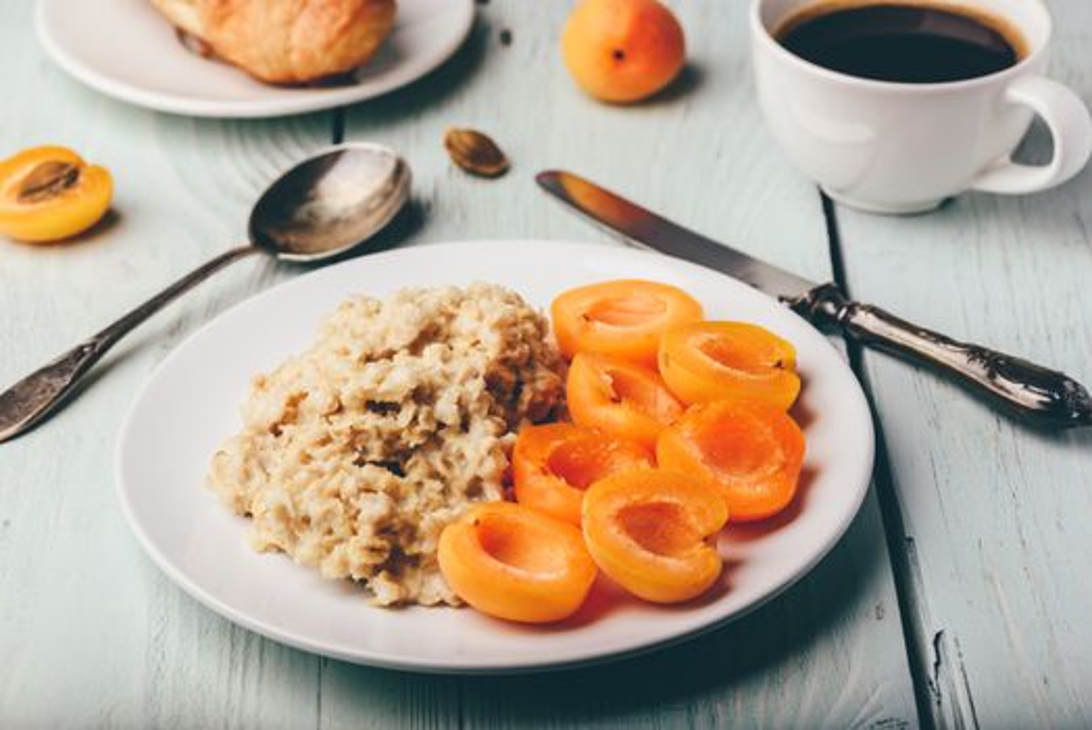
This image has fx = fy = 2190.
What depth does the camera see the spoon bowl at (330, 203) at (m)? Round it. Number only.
0.81
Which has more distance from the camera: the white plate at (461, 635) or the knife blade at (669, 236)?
knife blade
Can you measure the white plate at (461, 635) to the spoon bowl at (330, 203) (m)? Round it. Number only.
0.26
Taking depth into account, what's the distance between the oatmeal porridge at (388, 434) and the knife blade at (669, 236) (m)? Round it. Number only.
0.19
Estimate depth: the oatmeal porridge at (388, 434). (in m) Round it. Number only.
0.64
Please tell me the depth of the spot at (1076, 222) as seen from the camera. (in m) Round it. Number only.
0.82
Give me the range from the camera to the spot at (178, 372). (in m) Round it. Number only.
0.70
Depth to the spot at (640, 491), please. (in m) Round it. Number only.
0.61
